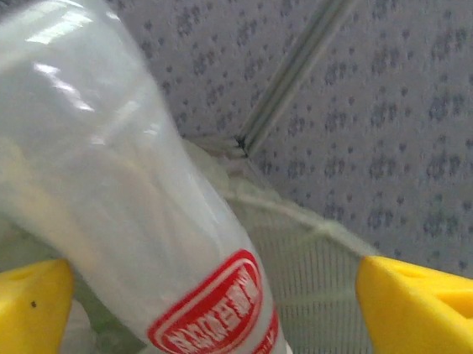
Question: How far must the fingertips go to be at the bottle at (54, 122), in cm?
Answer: It measures 5.8 centimetres.

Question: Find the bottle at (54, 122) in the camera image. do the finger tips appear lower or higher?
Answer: The finger tips are lower in the camera image.

